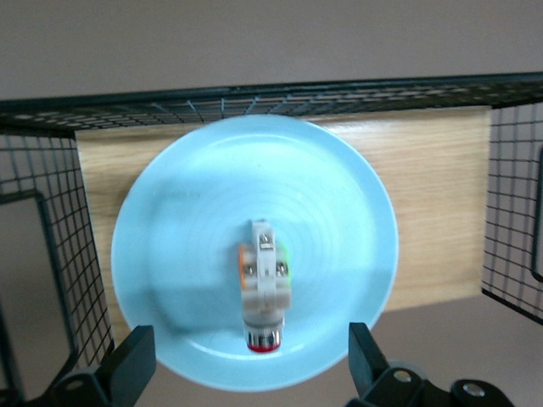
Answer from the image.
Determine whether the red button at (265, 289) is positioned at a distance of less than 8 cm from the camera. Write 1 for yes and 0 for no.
0
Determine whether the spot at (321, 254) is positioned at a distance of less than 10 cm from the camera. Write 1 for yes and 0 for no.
0
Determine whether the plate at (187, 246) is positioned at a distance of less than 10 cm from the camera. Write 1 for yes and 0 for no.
0
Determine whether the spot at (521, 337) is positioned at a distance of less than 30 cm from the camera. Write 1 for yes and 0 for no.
0
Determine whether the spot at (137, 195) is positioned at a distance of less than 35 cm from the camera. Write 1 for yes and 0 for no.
1
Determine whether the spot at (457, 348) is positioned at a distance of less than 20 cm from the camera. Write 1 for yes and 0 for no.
0
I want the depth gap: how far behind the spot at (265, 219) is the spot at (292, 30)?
About 13.3 cm
